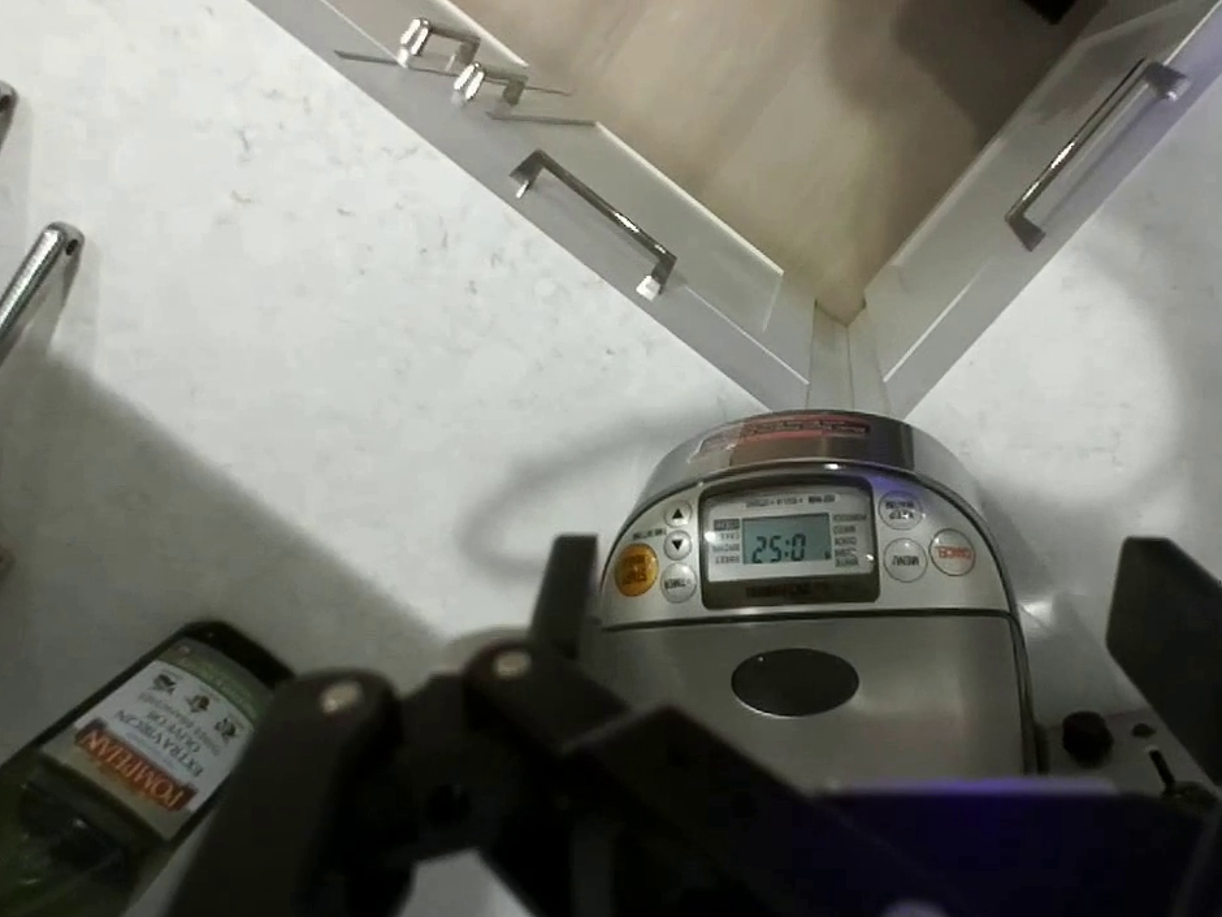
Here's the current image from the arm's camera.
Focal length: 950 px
Input: If detections are sorted by top-left-origin y in ascending order, which comes first, the display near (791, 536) or the dark oval inset?
Output: the display
Input: Treated as a south-up map, would the display lie to the south of the dark oval inset?
Output: yes
